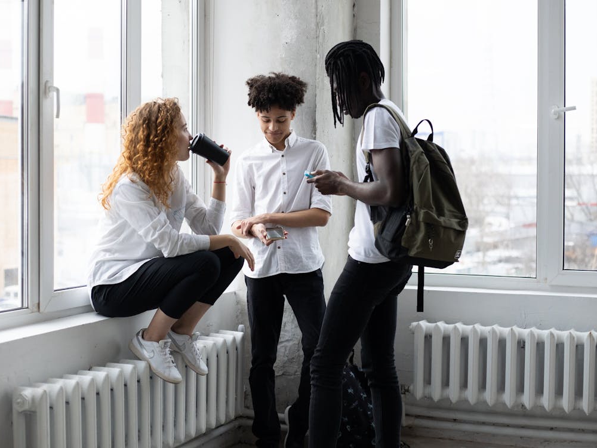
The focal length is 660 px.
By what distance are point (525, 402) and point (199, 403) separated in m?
1.30

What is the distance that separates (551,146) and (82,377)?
2.09 m

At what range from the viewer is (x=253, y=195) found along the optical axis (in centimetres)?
248

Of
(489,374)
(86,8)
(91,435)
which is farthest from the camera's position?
(489,374)

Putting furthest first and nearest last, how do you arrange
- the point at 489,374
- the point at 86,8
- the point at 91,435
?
the point at 489,374 → the point at 86,8 → the point at 91,435

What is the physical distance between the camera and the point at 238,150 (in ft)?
9.25

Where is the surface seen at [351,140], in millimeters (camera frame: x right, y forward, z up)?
(241, 2981, 376)

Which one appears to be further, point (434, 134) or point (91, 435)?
point (434, 134)

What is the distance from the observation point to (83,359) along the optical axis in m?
2.04

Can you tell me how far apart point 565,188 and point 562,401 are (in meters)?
0.89

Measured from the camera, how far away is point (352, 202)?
3.00m

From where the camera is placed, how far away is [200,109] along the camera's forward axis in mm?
2879

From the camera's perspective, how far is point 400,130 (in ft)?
5.90

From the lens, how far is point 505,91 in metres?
2.93

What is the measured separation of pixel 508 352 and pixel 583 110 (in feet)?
3.52

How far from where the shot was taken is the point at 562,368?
2741 millimetres

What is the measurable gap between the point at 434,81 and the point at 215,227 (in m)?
1.29

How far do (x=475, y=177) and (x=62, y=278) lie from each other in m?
1.80

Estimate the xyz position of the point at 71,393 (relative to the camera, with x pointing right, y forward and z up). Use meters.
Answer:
(-0.62, 1.80, -0.46)

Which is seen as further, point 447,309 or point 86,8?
point 447,309

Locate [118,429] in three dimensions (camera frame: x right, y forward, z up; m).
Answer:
(-0.54, 1.99, -0.62)

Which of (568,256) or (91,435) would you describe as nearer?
(91,435)

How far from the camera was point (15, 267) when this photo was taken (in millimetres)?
2007
